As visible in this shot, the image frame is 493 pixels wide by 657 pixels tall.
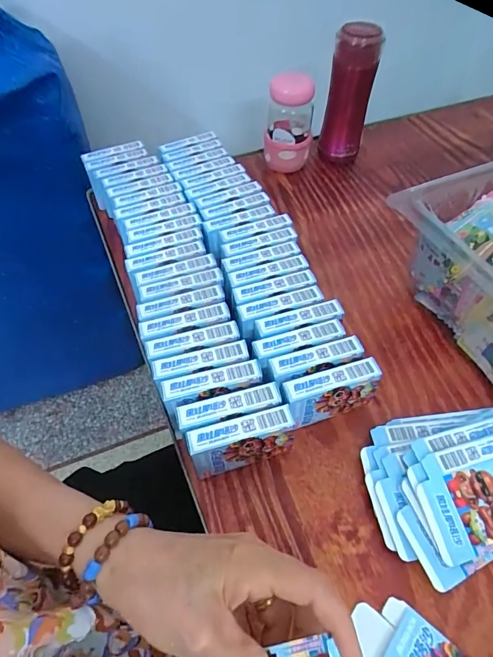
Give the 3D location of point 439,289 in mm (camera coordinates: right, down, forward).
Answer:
(219, -45, 452)

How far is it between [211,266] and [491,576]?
15.11 inches

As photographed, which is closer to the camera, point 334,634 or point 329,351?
point 334,634

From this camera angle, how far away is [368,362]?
376mm

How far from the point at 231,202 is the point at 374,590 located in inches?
17.54

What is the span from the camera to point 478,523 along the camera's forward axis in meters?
0.336

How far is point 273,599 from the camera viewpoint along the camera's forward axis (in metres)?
0.255

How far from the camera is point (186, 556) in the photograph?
0.746 feet

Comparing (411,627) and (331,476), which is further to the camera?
(331,476)

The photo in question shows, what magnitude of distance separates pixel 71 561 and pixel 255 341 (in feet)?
0.754

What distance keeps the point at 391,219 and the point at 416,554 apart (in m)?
0.457

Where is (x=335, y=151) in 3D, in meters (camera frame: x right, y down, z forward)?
(0.151, -0.301, 0.680)

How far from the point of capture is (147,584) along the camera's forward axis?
22.1 centimetres

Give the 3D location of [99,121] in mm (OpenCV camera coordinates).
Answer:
(-397, -561, 1081)

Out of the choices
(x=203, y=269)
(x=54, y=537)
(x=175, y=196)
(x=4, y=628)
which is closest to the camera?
(x=4, y=628)

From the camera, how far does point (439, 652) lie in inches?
11.70

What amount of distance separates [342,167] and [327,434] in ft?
1.632

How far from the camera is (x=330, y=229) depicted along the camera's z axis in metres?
0.598

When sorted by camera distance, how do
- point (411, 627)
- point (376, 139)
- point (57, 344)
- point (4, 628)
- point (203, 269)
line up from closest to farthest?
1. point (4, 628)
2. point (411, 627)
3. point (203, 269)
4. point (376, 139)
5. point (57, 344)

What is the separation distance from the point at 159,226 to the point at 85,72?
24.98 inches

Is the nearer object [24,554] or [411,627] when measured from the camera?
[24,554]

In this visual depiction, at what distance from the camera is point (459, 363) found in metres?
0.449

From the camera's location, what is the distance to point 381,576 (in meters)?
0.329
